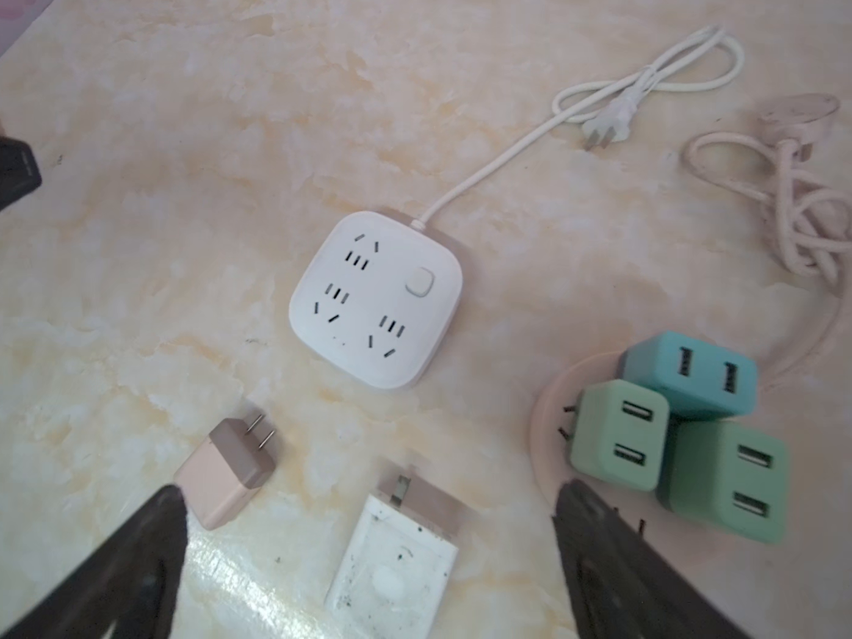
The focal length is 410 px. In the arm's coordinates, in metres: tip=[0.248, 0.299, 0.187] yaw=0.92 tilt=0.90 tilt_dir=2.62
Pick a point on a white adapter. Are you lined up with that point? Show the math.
White adapter: pixel (397, 566)
Going straight down, the gripper lands at: (407, 486)
Error right in the image ≈ -0.006 m
Error up in the image ≈ -0.035 m
Image right, in the arm's axes = (cos(yaw), sin(yaw)) = (cos(0.92), sin(0.92)) = (0.606, 0.796)
Image up, in the arm's axes = (-sin(yaw), cos(yaw)) = (-0.796, 0.606)
Move = error right × image right + error up × image up = -0.006 × (0.606, 0.796) + (-0.035) × (-0.796, 0.606) = (0.024, -0.026) m
New position = tip + move = (0.248, 0.299) + (0.024, -0.026) = (0.272, 0.273) m
Length of the move = √(0.024² + (-0.026)²) = 0.035 m
Lined up (within 0.02 m)? 0.035 ≥ 0.02, so no
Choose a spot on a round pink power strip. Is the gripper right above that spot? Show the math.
Round pink power strip: pixel (552, 426)
Going straight down, the gripper lands at: (407, 486)
Error right in the image ≈ 0.081 m
Error up in the image ≈ 0.028 m
Image right, in the arm's axes = (cos(yaw), sin(yaw)) = (cos(0.92), sin(0.92)) = (0.606, 0.796)
Image up, in the arm's axes = (-sin(yaw), cos(yaw)) = (-0.796, 0.606)
Move = error right × image right + error up × image up = 0.081 × (0.606, 0.796) + 0.028 × (-0.796, 0.606) = (0.027, 0.081) m
New position = tip + move = (0.248, 0.299) + (0.027, 0.081) = (0.275, 0.380) m
Length of the move = √(0.027² + 0.081²) = 0.085 m
Lined up (within 0.02 m)? 0.085 ≥ 0.02, so no
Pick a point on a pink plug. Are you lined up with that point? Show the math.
Pink plug: pixel (225, 472)
Going straight down, the gripper lands at: (407, 486)
Error right in the image ≈ -0.107 m
Error up in the image ≈ 0.007 m
Image right, in the arm's axes = (cos(yaw), sin(yaw)) = (cos(0.92), sin(0.92)) = (0.606, 0.796)
Image up, in the arm's axes = (-sin(yaw), cos(yaw)) = (-0.796, 0.606)
Move = error right × image right + error up × image up = -0.107 × (0.606, 0.796) + 0.007 × (-0.796, 0.606) = (-0.070, -0.081) m
New position = tip + move = (0.248, 0.299) + (-0.070, -0.081) = (0.178, 0.218) m
Length of the move = √((-0.070)² + (-0.081)²) = 0.107 m
Lined up (within 0.02 m)? 0.107 ≥ 0.02, so no
